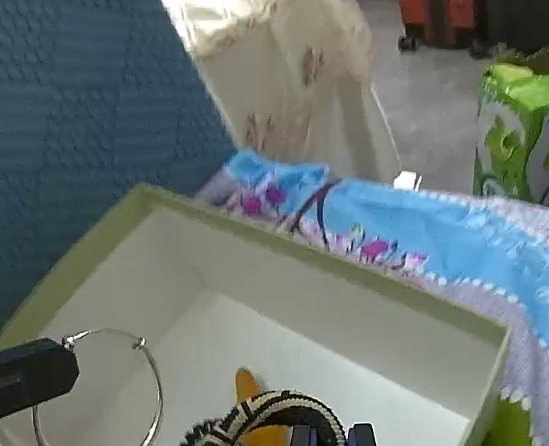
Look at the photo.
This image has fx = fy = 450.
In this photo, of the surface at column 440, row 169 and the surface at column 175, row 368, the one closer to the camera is the surface at column 175, row 368.
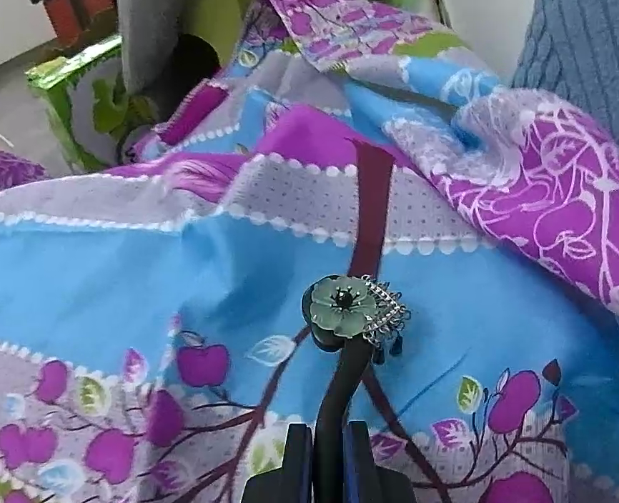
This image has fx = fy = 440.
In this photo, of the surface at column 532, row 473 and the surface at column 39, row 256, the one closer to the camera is the surface at column 532, row 473.
